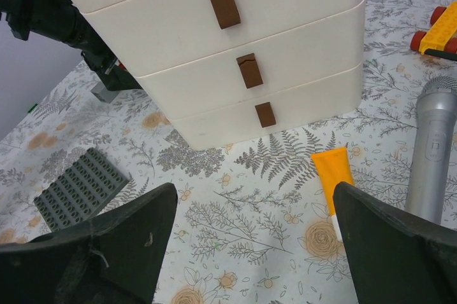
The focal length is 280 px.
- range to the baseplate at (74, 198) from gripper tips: 41.2 centimetres.
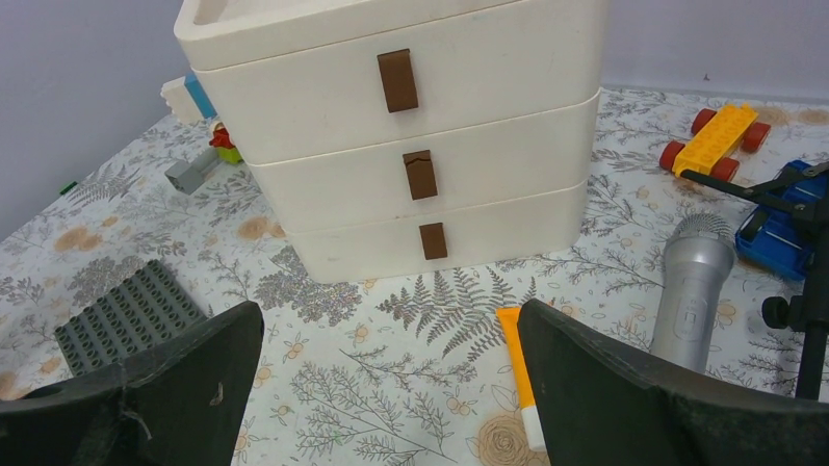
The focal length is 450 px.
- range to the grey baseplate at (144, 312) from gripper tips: 41.1 centimetres.
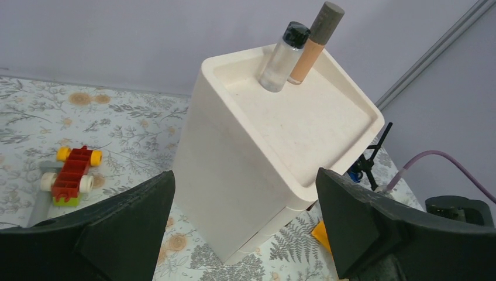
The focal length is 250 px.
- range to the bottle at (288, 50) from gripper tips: 21.9 centimetres.
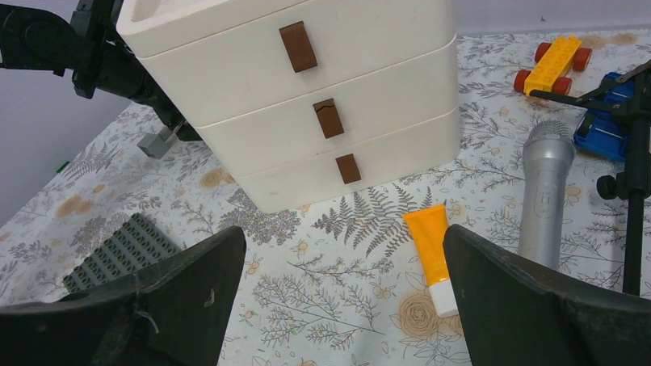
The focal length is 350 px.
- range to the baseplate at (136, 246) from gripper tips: 43.1 centimetres.
